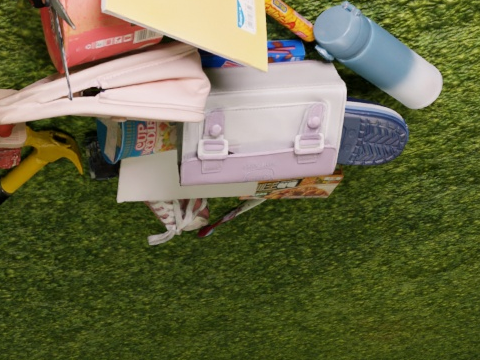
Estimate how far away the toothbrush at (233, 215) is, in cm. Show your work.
Edge pixels: (196, 236), (260, 198)
Real size across the line of sight ≈ 12.4 cm
Apparent size = √((260 − 196)² + (236 − 198)²) = 74 px
Focal length ≈ 920 px
Distance = focal length × real size / apparent size = 920 × 12.4 / 74 = 154.2 cm
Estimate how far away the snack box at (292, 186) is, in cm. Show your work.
Edge pixels: (252, 197), (341, 181)
Real size across the line of sight ≈ 14.3 cm
Apparent size = √((341 − 252)² + (197 − 181)²) = 90 px
Distance = focal length × real size / apparent size = 920 × 14.3 / 90 = 146.2 cm
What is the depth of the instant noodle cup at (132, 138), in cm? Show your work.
Edge pixels: (96, 141), (178, 141)
Real size across the line of sight ≈ 10.5 cm
Apparent size = 178 − 96 = 82 px
Distance = focal length × real size / apparent size = 920 × 10.5 / 82 = 117.8 cm
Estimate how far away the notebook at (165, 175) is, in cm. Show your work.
Edge pixels: (117, 189), (256, 182)
Real size across the line of sight ≈ 19.6 cm
Apparent size = √((256 − 117)² + (189 − 182)²) = 139 px
Distance = focal length × real size / apparent size = 920 × 19.6 / 139 = 129.7 cm
